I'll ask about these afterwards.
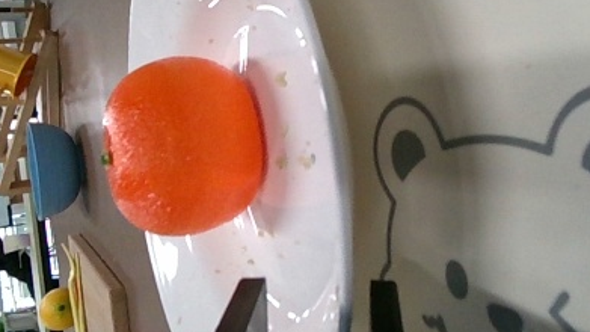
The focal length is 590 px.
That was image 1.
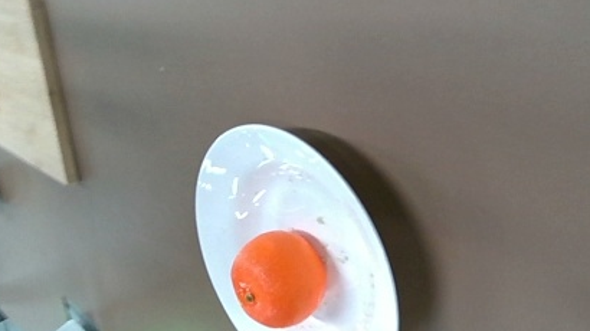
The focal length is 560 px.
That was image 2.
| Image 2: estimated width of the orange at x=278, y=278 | 0.073 meters |
